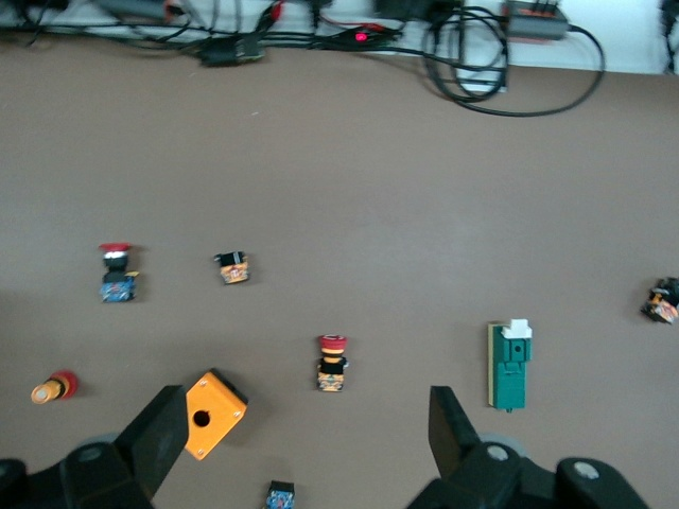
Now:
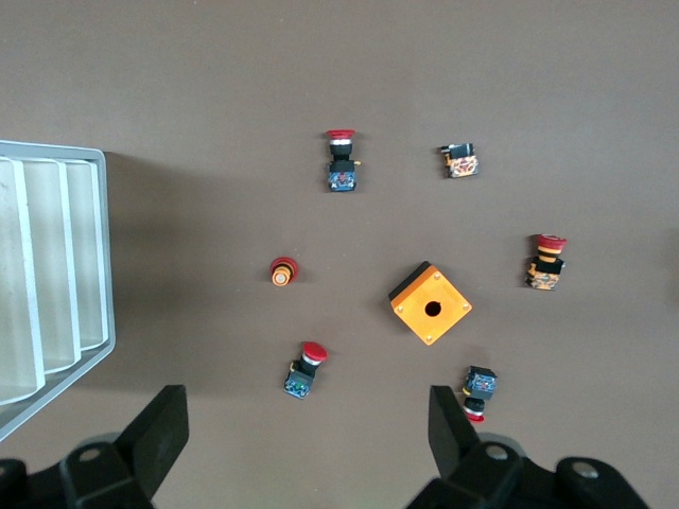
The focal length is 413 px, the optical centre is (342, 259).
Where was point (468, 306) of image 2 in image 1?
[239, 414]
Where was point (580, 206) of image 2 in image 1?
[361, 305]
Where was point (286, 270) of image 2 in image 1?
[53, 386]
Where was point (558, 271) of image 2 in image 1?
[341, 372]
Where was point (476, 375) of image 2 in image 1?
[272, 492]
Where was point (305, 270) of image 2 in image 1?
[85, 384]
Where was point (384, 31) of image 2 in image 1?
[159, 158]
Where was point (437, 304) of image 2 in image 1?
[206, 414]
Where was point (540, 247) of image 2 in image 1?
[323, 348]
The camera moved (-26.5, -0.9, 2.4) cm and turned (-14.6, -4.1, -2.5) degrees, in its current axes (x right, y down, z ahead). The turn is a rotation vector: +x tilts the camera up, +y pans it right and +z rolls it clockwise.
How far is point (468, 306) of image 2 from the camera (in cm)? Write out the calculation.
Match in image 1: (239, 414)
Lens distortion: small
With the camera's turn undone = (239, 414) rotated by (14.6, 4.1, 2.5) degrees = (271, 297)
Parallax in x = 271 − 468 = -197 px
Pixels from centre = 271 − 342 = -71 px
Depth = (focal length × move right − pixels from centre × move ahead) / parallax = (413 × (-26.5) − (-71) × 2.4) / (-197) = (-10944.5 − (-170.4)) / (-197) = -10774.1 / (-197) = 54.7 cm
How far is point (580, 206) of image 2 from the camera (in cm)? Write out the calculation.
Match in image 1: (361, 305)
Lens distortion: small
With the camera's turn undone = (361, 305) rotated by (14.6, 4.1, 2.5) degrees = (391, 201)
Parallax in x = 391 − 580 = -189 px
Pixels from centre = 391 − 342 = 49 px
Depth = (focal length × move right − pixels from centre × move ahead) / parallax = (413 × (-26.5) − 49 × 2.4) / (-189) = (-10944.5 − 117.6) / (-189) = -11062.1 / (-189) = 58.5 cm
